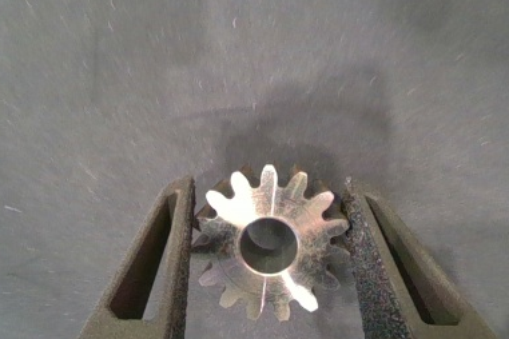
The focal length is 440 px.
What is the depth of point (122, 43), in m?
0.15
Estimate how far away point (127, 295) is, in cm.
8.5
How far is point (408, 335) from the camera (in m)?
0.08
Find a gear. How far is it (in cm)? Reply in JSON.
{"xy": [250, 263], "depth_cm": 12.6}
